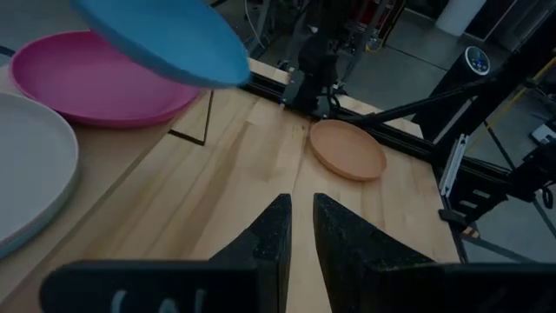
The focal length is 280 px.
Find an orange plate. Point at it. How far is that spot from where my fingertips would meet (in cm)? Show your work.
Where the fingertips would meet: pixel (306, 208), depth ≈ 11.0 cm
Orange plate: pixel (348, 150), depth ≈ 65.3 cm
Ahead = object depth - fingertip depth = 65.3 - 11.0 = 54.3 cm
Right of the fingertips ≈ 14.9 cm
Down from the fingertips ≈ -3.9 cm
Distance = √(ahead² + right² + down²) = √(54.3² + 14.9² + (-3.9)²) = 56.4 cm
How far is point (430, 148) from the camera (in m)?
0.75
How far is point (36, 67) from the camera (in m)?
0.30
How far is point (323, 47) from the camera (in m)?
0.61
